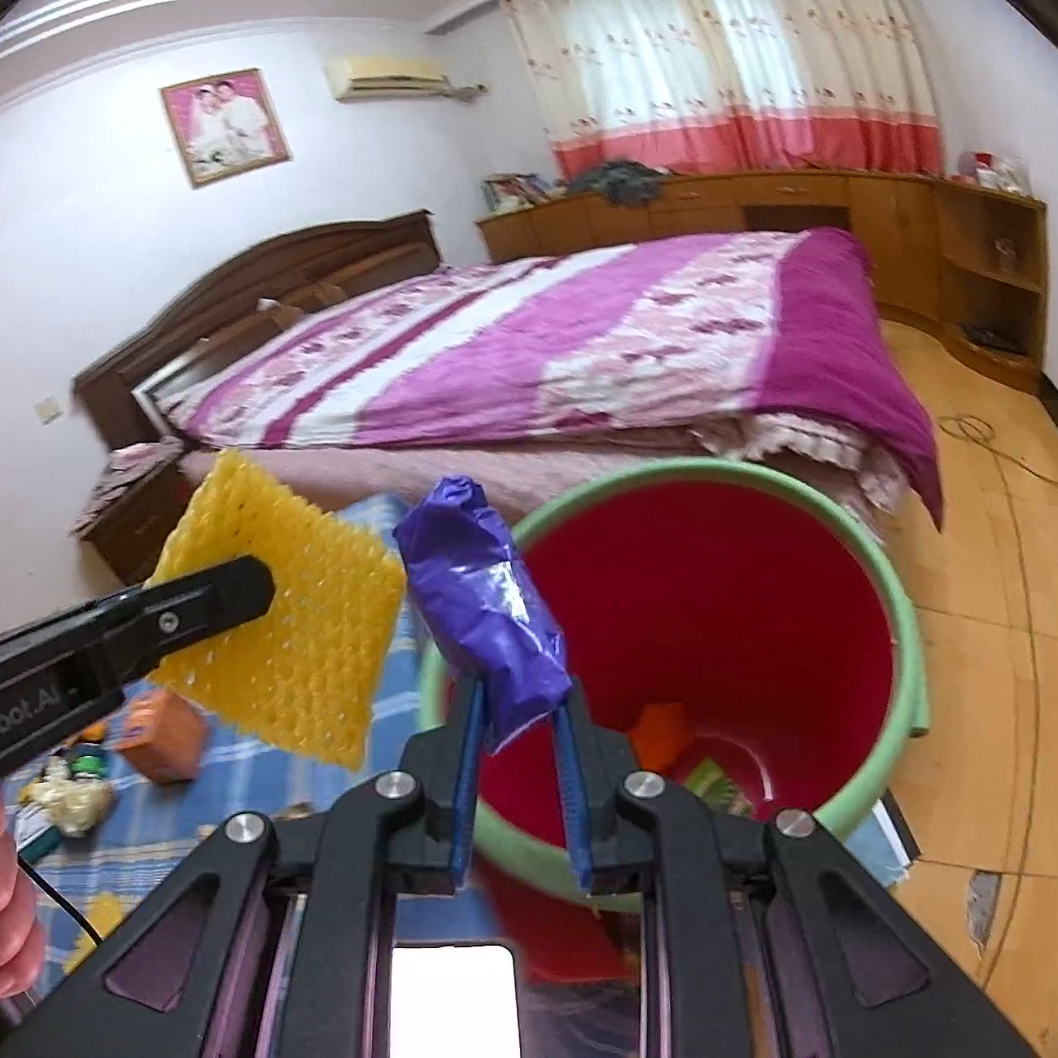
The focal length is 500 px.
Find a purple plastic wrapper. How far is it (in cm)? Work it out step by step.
Pixel: (474, 592)
Opposite edges: (433, 634), (531, 581)
Size in the image = √((531 − 433)² + (634 − 581)²) = 111 px
Actual size ≈ 2.9 cm
Depth = focal length × actual size / size in the image = 500 × 2.9 / 111 = 13.1 cm
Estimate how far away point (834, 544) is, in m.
0.228
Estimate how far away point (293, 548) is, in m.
0.147
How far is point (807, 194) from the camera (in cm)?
164.4
